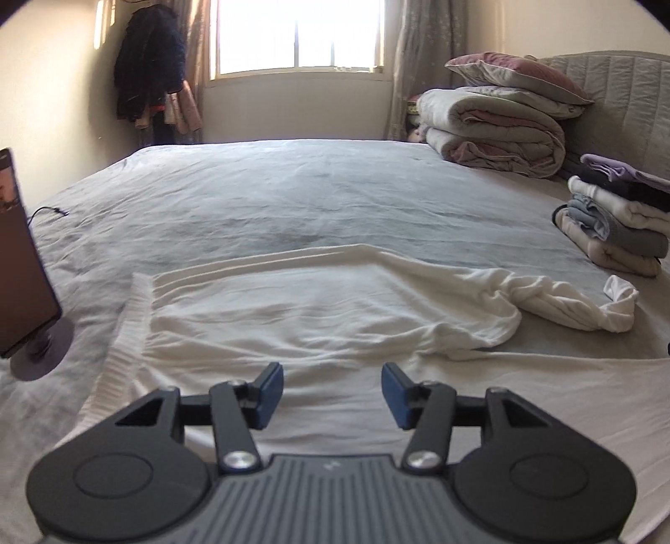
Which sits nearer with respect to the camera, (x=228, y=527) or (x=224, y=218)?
(x=228, y=527)

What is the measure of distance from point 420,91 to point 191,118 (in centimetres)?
179.7

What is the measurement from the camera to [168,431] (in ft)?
0.22

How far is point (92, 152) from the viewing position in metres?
1.55

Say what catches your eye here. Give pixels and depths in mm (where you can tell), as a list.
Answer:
- stand [43, 353]
- pillow [525, 74]: 722 mm
- bed sheet [293, 197]: 530 mm
- white long-sleeved garment [318, 310]: 258 mm

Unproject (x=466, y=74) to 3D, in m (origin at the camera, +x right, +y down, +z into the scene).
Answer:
(0.640, -1.048, 1.113)

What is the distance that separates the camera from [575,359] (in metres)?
0.19

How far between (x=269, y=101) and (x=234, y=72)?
0.46 meters

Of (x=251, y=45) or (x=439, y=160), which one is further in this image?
(x=251, y=45)

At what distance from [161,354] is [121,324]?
0.187ft

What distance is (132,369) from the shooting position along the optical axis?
180 millimetres

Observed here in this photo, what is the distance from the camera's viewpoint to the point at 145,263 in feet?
1.05

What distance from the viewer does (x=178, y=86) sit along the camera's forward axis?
5.631 ft

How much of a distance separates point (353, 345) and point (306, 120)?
2.46 meters

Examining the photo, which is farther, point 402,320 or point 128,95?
point 128,95

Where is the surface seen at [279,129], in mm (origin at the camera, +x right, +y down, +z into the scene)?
(-421, -1333, 2242)

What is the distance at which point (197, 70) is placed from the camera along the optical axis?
1.85 metres

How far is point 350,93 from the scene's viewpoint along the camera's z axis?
6.891 feet
